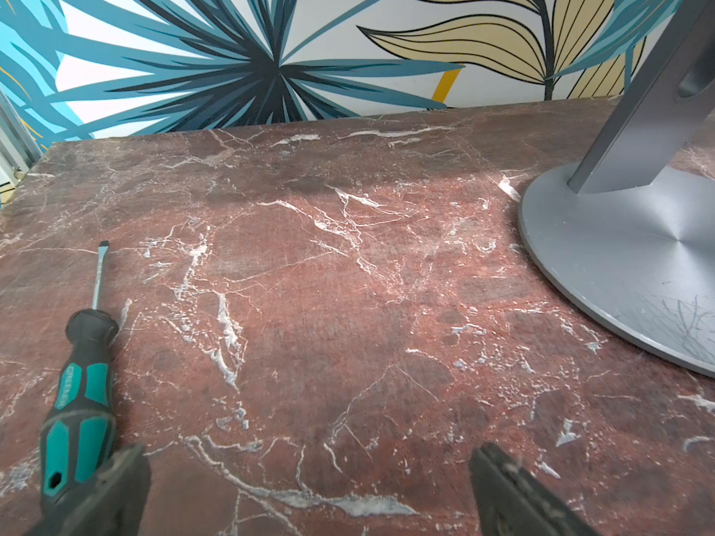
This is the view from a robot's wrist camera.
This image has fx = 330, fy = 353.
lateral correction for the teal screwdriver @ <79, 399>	left
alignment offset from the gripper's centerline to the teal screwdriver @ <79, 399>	left: 0.11 m and down: 0.04 m
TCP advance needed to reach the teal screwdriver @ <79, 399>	0.06 m
